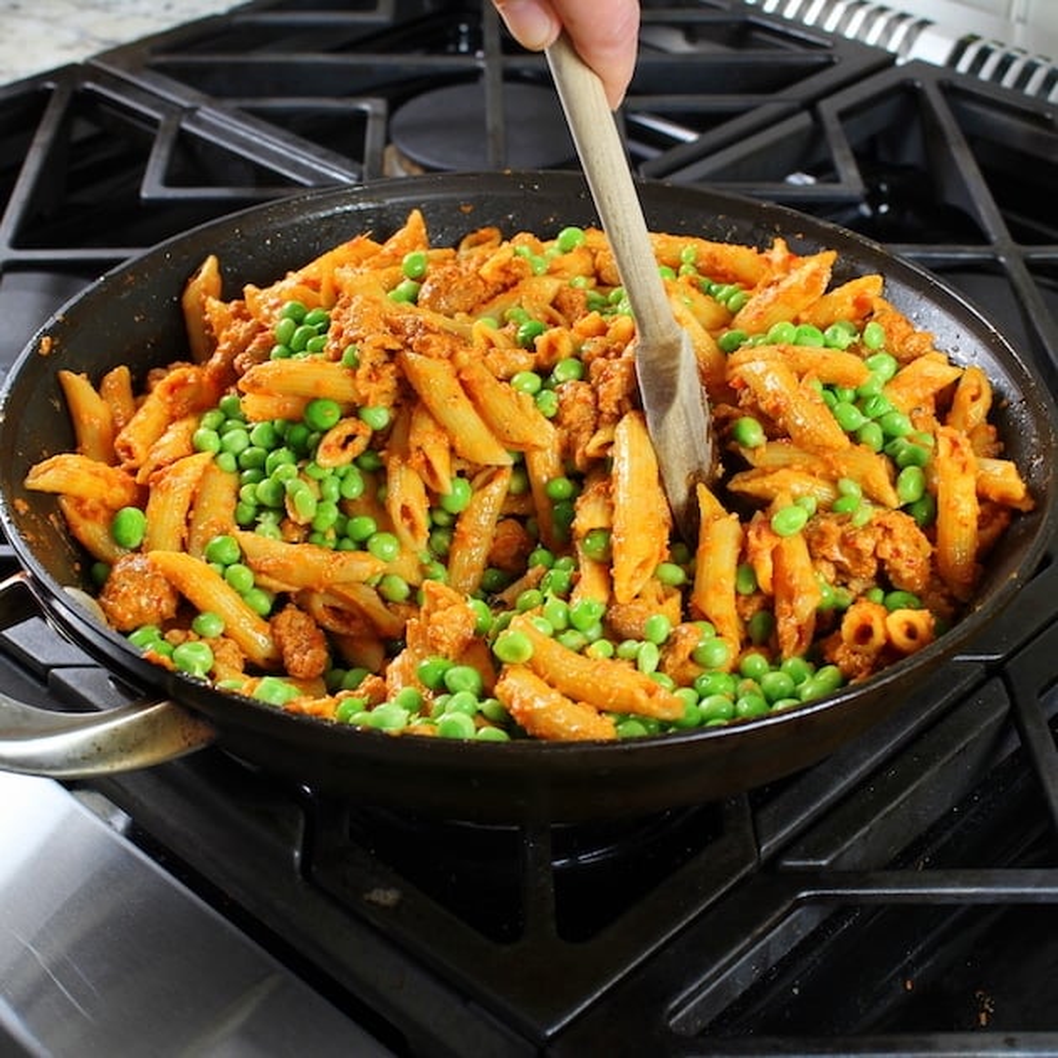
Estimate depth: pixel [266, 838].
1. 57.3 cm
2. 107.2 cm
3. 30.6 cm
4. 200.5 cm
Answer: 1.
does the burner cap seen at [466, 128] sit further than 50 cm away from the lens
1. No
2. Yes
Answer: 2.
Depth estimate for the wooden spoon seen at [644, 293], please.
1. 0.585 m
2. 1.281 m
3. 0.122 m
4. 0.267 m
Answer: 1.
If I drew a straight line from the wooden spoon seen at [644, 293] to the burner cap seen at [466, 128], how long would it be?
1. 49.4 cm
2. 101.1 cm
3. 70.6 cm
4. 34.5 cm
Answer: 4.
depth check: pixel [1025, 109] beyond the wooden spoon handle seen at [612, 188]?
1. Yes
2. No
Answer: 1.
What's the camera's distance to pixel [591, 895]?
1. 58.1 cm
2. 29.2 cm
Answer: 1.
